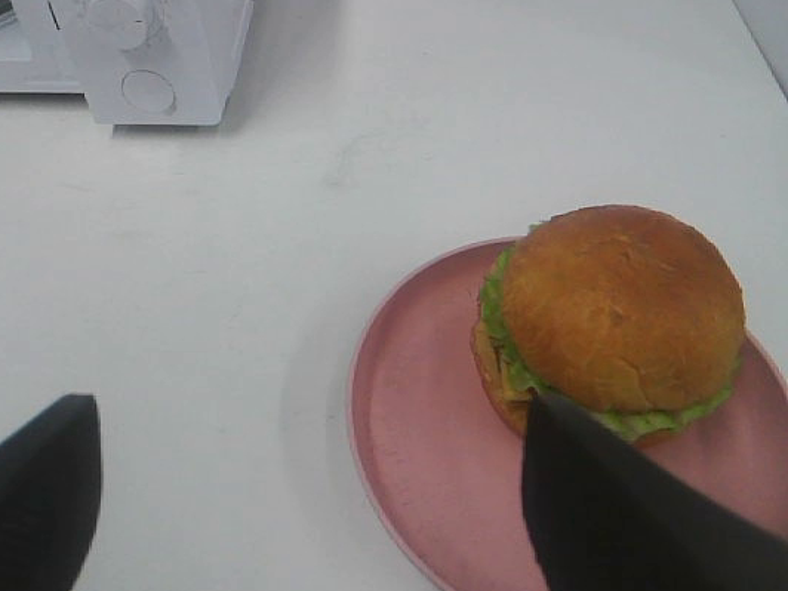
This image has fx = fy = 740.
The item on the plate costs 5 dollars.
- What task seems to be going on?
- Picking or placing a burger
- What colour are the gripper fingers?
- Black
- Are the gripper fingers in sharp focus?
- No, they're blurry
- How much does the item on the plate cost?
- 5 dollars
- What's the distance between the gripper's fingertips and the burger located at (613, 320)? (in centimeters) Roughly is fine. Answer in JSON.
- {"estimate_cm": 22}
